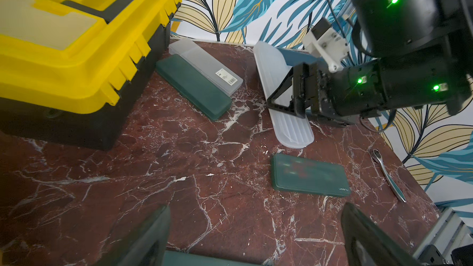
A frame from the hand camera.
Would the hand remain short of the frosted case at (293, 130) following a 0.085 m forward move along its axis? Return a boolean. true
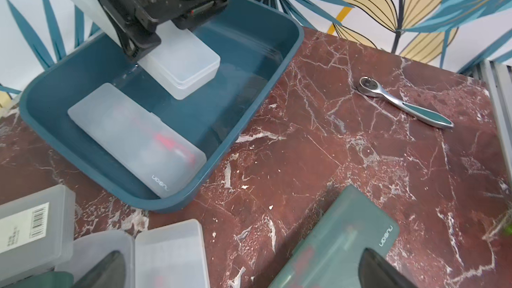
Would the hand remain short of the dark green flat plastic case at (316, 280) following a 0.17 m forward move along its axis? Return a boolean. false
